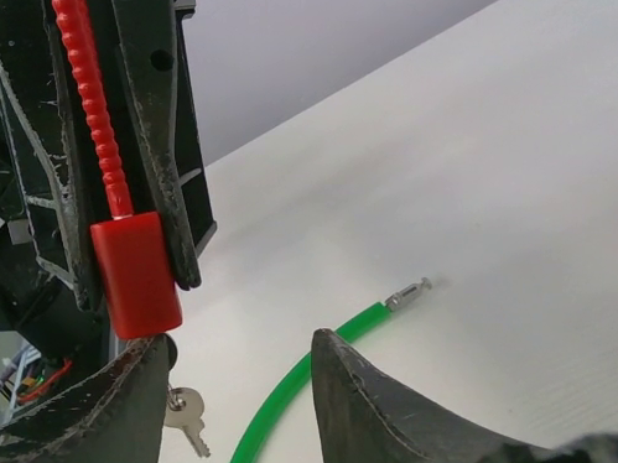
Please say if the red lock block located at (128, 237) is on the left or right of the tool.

Left, as far as I can tell.

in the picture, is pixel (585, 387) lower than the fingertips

Yes.

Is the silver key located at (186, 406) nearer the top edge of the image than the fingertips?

No.

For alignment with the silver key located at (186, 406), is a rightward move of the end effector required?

No

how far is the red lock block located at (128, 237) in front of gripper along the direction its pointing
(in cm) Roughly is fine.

Around 1 centimeter forward.

